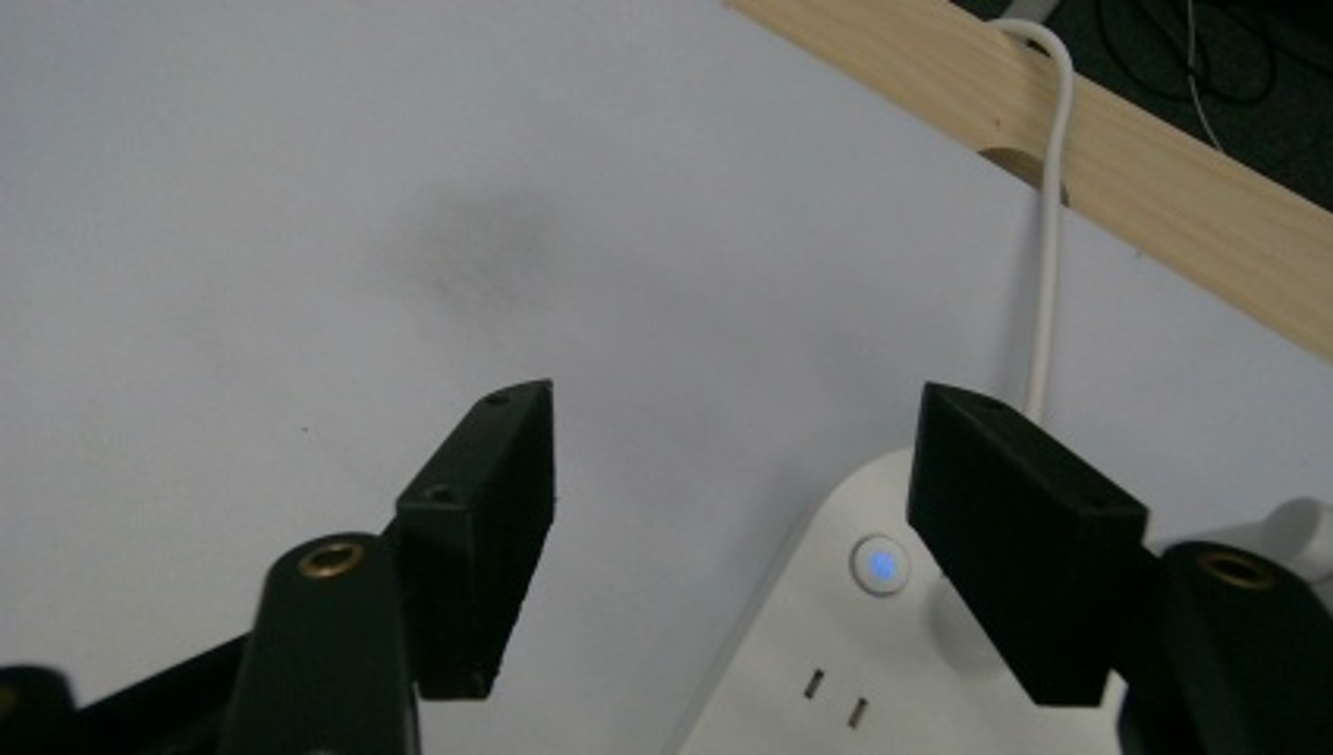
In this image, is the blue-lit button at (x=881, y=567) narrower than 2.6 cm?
yes

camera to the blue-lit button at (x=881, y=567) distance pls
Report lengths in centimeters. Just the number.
18.4

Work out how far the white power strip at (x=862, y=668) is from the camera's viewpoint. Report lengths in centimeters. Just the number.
17.5

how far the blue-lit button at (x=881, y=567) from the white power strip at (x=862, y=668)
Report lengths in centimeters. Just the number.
2.6

